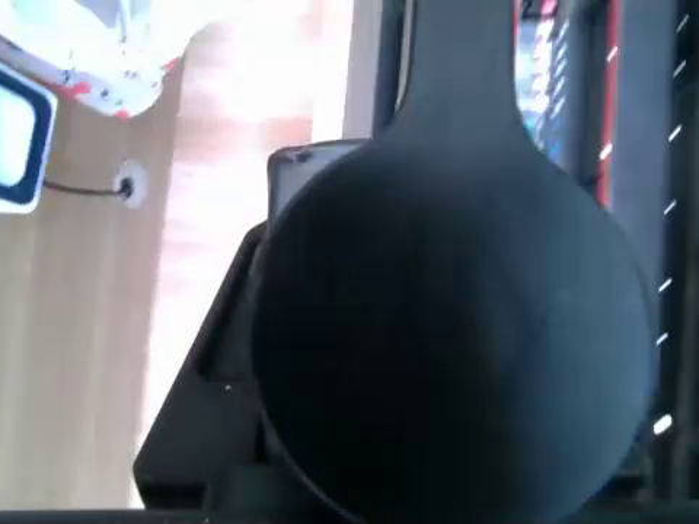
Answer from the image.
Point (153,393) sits 0.586 meters from the camera.
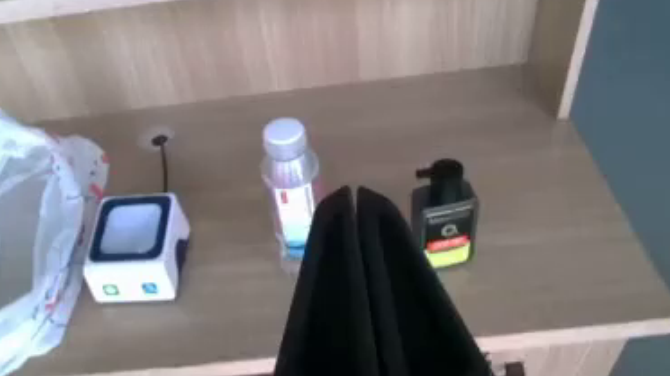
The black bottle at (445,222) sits 0.605 meters from the camera.
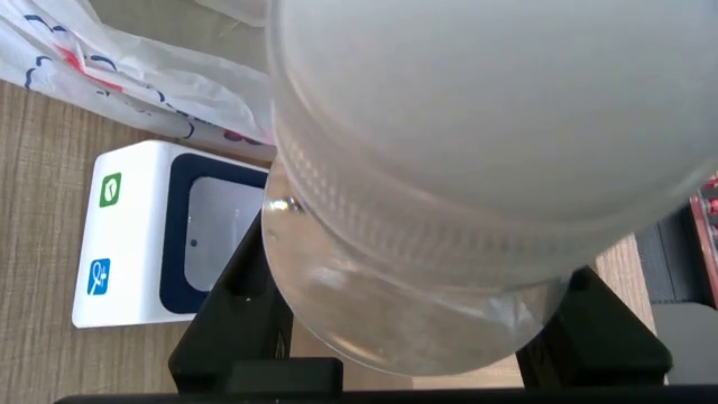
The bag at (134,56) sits 0.177 meters from the camera.
